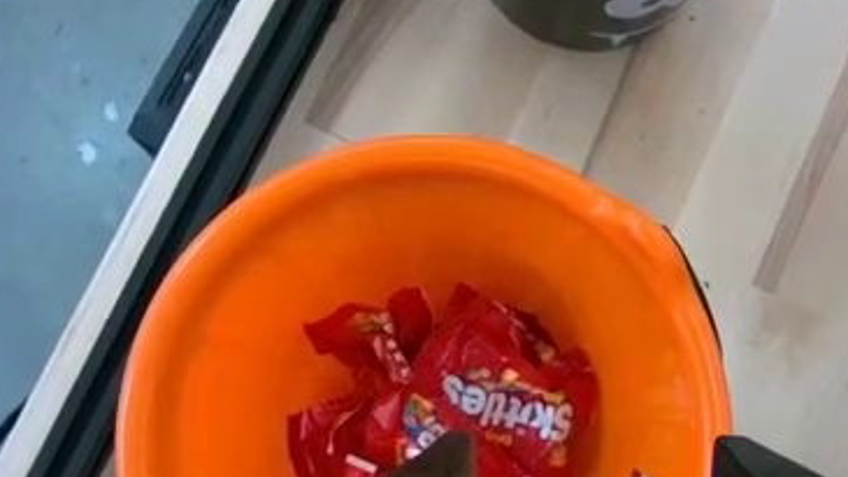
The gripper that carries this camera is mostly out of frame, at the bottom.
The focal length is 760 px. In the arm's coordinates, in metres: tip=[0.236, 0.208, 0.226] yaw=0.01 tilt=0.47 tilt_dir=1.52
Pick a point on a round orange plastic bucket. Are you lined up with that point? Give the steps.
Round orange plastic bucket: at (433, 212)
Going straight down, the gripper lands at: (546, 442)
Error right in the image ≈ -0.037 m
Error up in the image ≈ 0.071 m
Image right, in the arm's axes = (cos(yaw), sin(yaw)) = (cos(0.01), sin(0.01)) = (1.000, 0.010)
Image up, in the arm's axes = (-sin(yaw), cos(yaw)) = (-0.010, 1.000)
Move = error right × image right + error up × image up = -0.037 × (1.000, 0.010) + 0.071 × (-0.010, 1.000) = (-0.038, 0.071) m
New position = tip + move = (0.236, 0.208) + (-0.038, 0.071) = (0.198, 0.279) m
Distance to move = √((-0.038)² + 0.071²) = 0.081 m
Lined up (within 0.02 m)? 0.081 ≥ 0.02, so no
